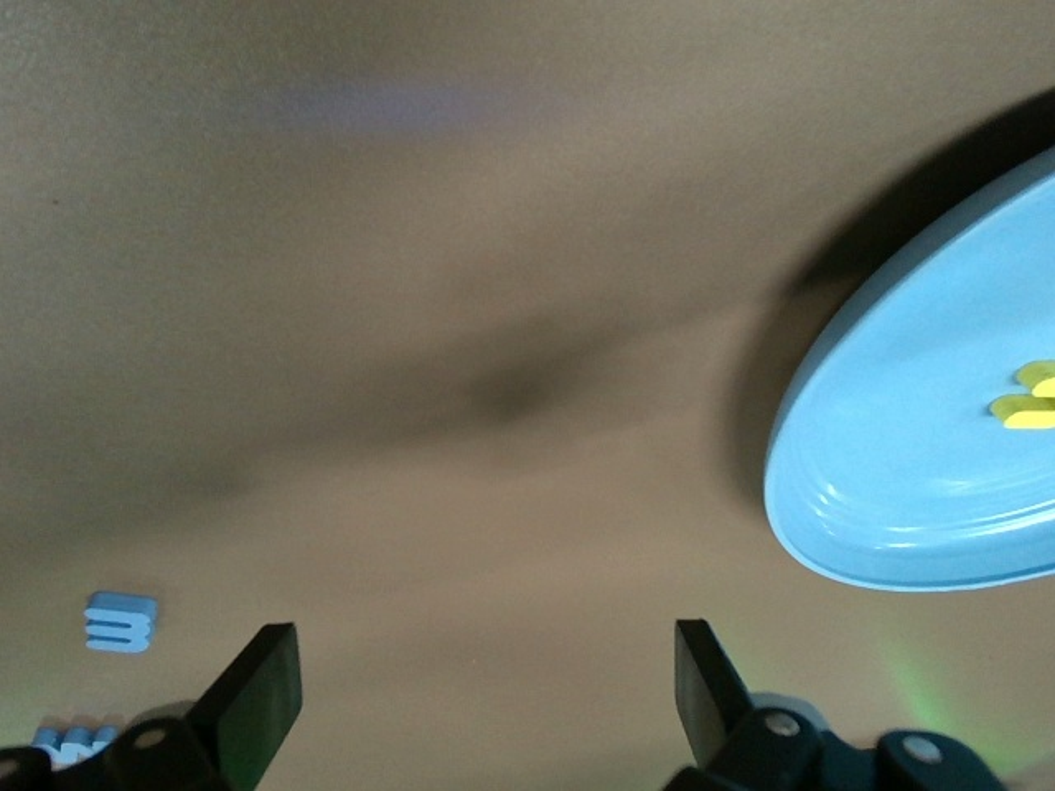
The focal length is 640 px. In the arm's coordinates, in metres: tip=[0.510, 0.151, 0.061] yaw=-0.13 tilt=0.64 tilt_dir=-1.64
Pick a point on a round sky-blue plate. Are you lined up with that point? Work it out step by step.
Round sky-blue plate: at (889, 495)
Going straight down, the gripper lands at: (486, 443)
Error right in the picture ~ 0.150 m
Error up in the picture ~ -0.036 m
Picture right, in the arm's axes = (cos(yaw), sin(yaw)) = (cos(-0.13), sin(-0.13)) = (0.992, -0.130)
Picture up, in the arm's axes = (-sin(yaw), cos(yaw)) = (0.130, 0.992)
Move = error right * picture right + error up * picture up = 0.150 * (0.992, -0.130) + (-0.036) * (0.130, 0.992) = (0.144, -0.055) m
Goal = tip + move = (0.510, 0.151) + (0.144, -0.055) = (0.654, 0.096) m
Length of the move = sqrt(0.144**2 + (-0.055)**2) = 0.154 m
Lined up (within 0.02 m)? 0.154 >= 0.02, so no
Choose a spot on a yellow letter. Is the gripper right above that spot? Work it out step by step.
Yellow letter: at (1029, 404)
Going straight down, the gripper lands at: (486, 443)
Error right in the picture ~ 0.176 m
Error up in the picture ~ 0.014 m
Picture right, in the arm's axes = (cos(yaw), sin(yaw)) = (cos(-0.13), sin(-0.13)) = (0.992, -0.130)
Picture up, in the arm's axes = (-sin(yaw), cos(yaw)) = (0.130, 0.992)
Move = error right * picture right + error up * picture up = 0.176 * (0.992, -0.130) + 0.014 * (0.130, 0.992) = (0.176, -0.009) m
Goal = tip + move = (0.510, 0.151) + (0.176, -0.009) = (0.686, 0.142) m
Length of the move = sqrt(0.176**2 + (-0.009)**2) = 0.176 m
Lined up (within 0.02 m)? 0.176 >= 0.02, so no
